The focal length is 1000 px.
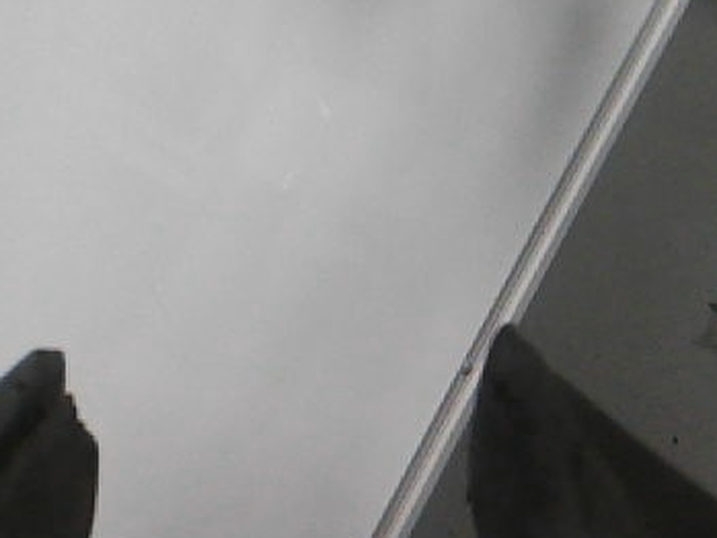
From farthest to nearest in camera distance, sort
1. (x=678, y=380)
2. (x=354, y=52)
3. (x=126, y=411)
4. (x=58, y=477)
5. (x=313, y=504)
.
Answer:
(x=678, y=380) > (x=313, y=504) > (x=354, y=52) > (x=126, y=411) > (x=58, y=477)

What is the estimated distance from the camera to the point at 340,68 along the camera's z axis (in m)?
0.356

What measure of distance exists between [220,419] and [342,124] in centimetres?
11.4

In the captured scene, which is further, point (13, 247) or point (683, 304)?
point (683, 304)

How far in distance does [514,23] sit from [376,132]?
0.079 metres

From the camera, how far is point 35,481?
0.322 feet

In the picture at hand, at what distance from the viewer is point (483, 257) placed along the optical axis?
1.385 feet

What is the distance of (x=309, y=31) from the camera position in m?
0.345

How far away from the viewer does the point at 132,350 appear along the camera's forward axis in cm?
33.0

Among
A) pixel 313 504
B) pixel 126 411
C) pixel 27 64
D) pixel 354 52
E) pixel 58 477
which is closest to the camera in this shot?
pixel 58 477

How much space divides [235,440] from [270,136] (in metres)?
0.109

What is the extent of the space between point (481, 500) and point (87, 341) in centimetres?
22.4

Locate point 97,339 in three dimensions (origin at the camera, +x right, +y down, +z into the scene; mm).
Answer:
(-84, 23, 321)

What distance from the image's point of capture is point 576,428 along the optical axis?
0.331 ft

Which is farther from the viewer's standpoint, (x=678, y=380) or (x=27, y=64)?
(x=678, y=380)

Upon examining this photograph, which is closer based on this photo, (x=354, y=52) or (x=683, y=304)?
(x=354, y=52)

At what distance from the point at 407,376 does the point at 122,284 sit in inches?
5.35

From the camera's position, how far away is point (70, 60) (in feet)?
0.968

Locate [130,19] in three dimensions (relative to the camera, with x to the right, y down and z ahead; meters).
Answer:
(-0.070, -0.077, 0.303)

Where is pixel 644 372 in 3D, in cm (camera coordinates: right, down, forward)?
(30.0, 10.8, 110.8)

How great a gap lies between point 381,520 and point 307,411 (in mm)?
66

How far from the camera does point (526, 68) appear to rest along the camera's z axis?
41.3 centimetres

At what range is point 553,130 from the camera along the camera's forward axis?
0.431m
